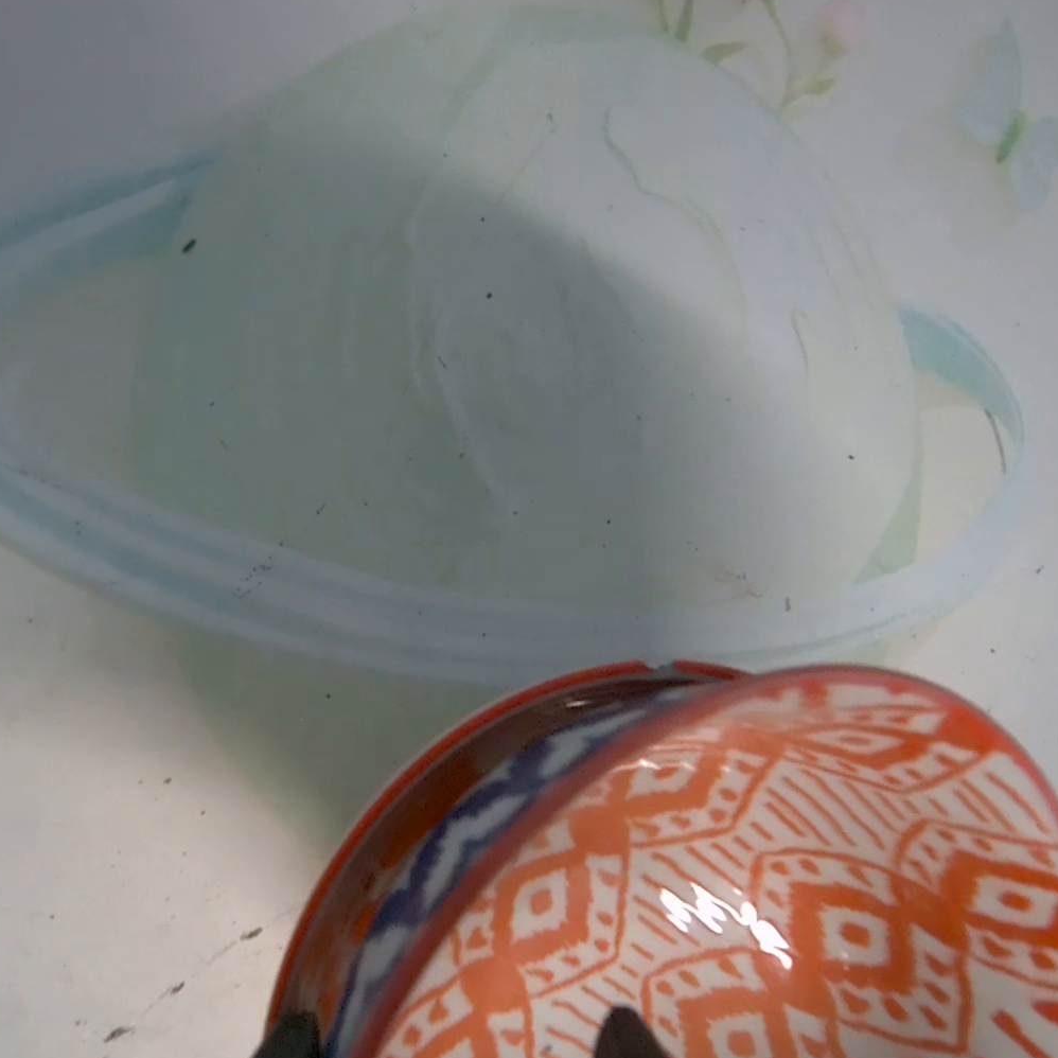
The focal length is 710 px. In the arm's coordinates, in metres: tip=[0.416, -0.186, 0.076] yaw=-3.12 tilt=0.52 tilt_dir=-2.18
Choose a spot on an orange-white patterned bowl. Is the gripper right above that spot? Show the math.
Orange-white patterned bowl: at (798, 871)
Going straight down, the gripper lands at: (361, 847)
Error right in the image ≈ 0.067 m
Error up in the image ≈ 0.008 m, ignoring height (the point only appears below the landing spot because of the viewpoint)
Image right, in the arm's axes = (cos(yaw), sin(yaw)) = (cos(-3.12), sin(-3.12)) = (-1.000, -0.022)
Image up, in the arm's axes = (-sin(yaw), cos(yaw)) = (0.022, -1.000)
Move = error right × image right + error up × image up = 0.067 × (-1.000, -0.022) + 0.008 × (0.022, -1.000) = (-0.067, -0.009) m
New position = tip + move = (0.416, -0.186) + (-0.067, -0.009) = (0.349, -0.195) m
Length of the move = √((-0.067)² + (-0.009)²) = 0.068 m
Lined up (within 0.02 m)? 0.068 ≥ 0.02, so no
